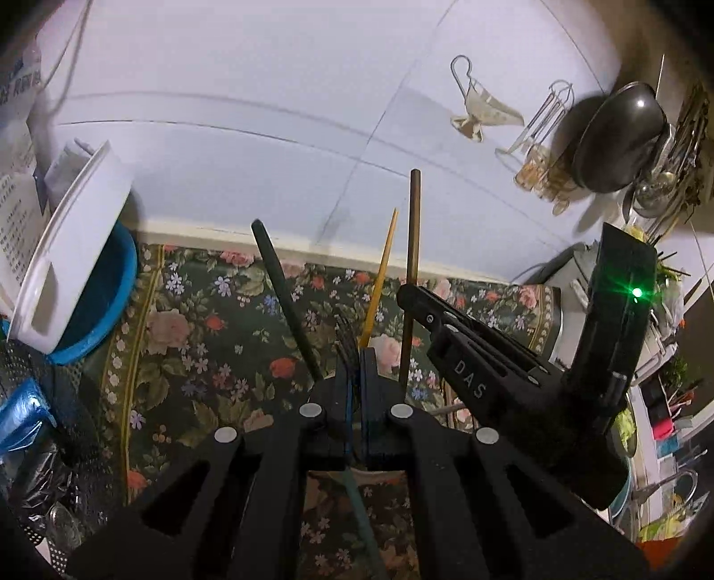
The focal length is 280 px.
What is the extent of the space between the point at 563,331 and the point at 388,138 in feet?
1.674

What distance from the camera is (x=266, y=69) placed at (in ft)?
0.556

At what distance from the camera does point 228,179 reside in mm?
249

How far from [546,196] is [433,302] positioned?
14.64 inches

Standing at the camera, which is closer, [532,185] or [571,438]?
[571,438]

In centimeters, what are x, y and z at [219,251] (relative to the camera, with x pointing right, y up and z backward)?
(-16.9, 4.5, -30.3)

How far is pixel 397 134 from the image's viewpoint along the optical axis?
0.828ft

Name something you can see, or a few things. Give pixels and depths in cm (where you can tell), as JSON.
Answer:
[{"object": "white tiled wall", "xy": [267, 134], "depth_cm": 22.2}, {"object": "blue bowl", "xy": [112, 308]}, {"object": "teal handle", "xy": [360, 513], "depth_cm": 20.2}, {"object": "black chopstick", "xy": [285, 298], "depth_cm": 13.8}, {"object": "dark pan", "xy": [620, 138]}]

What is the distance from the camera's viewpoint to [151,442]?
0.163 metres

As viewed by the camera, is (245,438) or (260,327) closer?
(245,438)

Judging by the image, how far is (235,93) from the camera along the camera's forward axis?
0.589 feet

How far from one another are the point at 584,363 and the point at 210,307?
32.5 centimetres

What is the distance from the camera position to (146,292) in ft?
0.785

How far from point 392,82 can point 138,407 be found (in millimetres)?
386

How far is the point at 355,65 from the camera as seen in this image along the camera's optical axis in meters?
0.185

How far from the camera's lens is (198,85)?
0.161m

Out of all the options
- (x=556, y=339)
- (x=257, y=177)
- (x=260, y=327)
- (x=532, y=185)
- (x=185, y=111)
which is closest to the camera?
(x=185, y=111)

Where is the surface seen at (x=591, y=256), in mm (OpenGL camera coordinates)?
(502, 68, -427)
